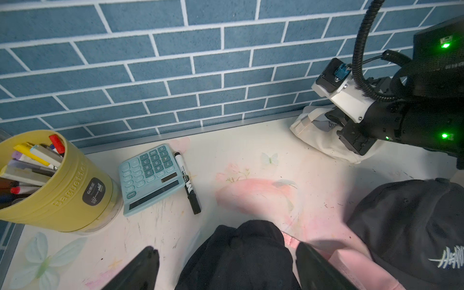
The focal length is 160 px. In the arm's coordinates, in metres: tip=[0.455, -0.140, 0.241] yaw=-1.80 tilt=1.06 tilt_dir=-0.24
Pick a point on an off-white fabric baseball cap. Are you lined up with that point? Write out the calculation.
Off-white fabric baseball cap: at (316, 140)
Going straight down, the gripper lands at: (224, 259)
Error right in the image ≈ 0.212 m
Error up in the image ≈ 0.224 m
Image right, in the arm's axes = (cos(yaw), sin(yaw)) = (cos(-1.80), sin(-1.80)) = (-0.227, -0.974)
Image up, in the arm's axes = (-sin(yaw), cos(yaw)) = (0.974, -0.227)
Move = error right × image right + error up × image up = 0.212 × (-0.227, -0.974) + 0.224 × (0.974, -0.227) = (0.170, -0.257) m
New position = tip + move = (0.455, -0.140) + (0.170, -0.257) = (0.625, -0.397) m
Distance to move = √(0.170² + (-0.257)²) = 0.308 m
Lined up (within 0.02 m)? 0.308 ≥ 0.02, so no
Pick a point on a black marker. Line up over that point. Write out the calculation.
Black marker: at (186, 184)
Going straight down, the gripper lands at: (224, 259)
Error right in the image ≈ -0.081 m
Error up in the image ≈ 0.134 m
Image right, in the arm's axes = (cos(yaw), sin(yaw)) = (cos(-1.80), sin(-1.80)) = (-0.227, -0.974)
Image up, in the arm's axes = (-sin(yaw), cos(yaw)) = (0.974, -0.227)
Move = error right × image right + error up × image up = -0.081 × (-0.227, -0.974) + 0.134 × (0.974, -0.227) = (0.149, 0.048) m
New position = tip + move = (0.455, -0.140) + (0.149, 0.048) = (0.604, -0.092) m
Distance to move = √(0.149² + 0.048²) = 0.157 m
Lined up to begin with (within 0.02 m)? 0.157 ≥ 0.02, so no
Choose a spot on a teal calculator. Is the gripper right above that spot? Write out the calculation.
Teal calculator: at (151, 178)
Going straight down, the gripper lands at: (224, 259)
Error right in the image ≈ -0.153 m
Error up in the image ≈ 0.142 m
Image right, in the arm's axes = (cos(yaw), sin(yaw)) = (cos(-1.80), sin(-1.80)) = (-0.227, -0.974)
Image up, in the arm's axes = (-sin(yaw), cos(yaw)) = (0.974, -0.227)
Move = error right × image right + error up × image up = -0.153 × (-0.227, -0.974) + 0.142 × (0.974, -0.227) = (0.173, 0.117) m
New position = tip + move = (0.455, -0.140) + (0.173, 0.117) = (0.628, -0.023) m
Distance to move = √(0.173² + 0.117²) = 0.209 m
Lined up (within 0.02 m)? 0.209 ≥ 0.02, so no
